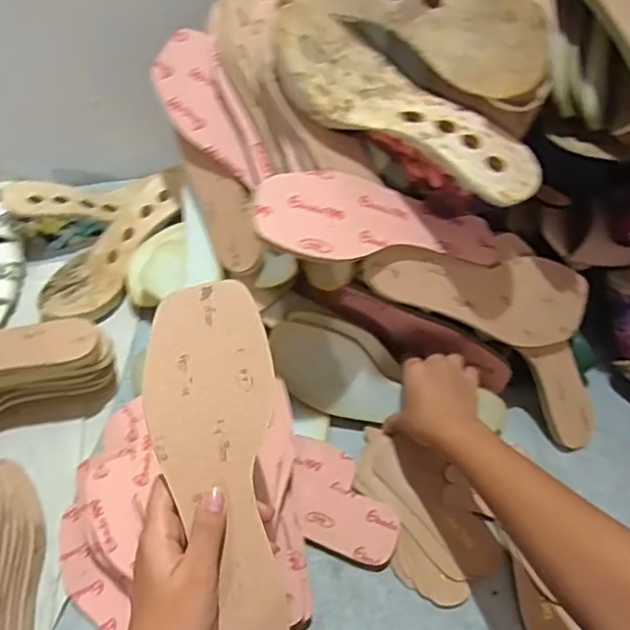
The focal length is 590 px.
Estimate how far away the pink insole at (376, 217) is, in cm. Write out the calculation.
Edge pixels: (253, 218), (495, 237)
Physical size ~ 21.0 cm
Apparent size = sqrt((495 - 253)**2 + (237 - 218)**2) = 243 px
Distance = focal length * physical size / apparent size = 590 * 21.0 / 243 = 51.0 cm
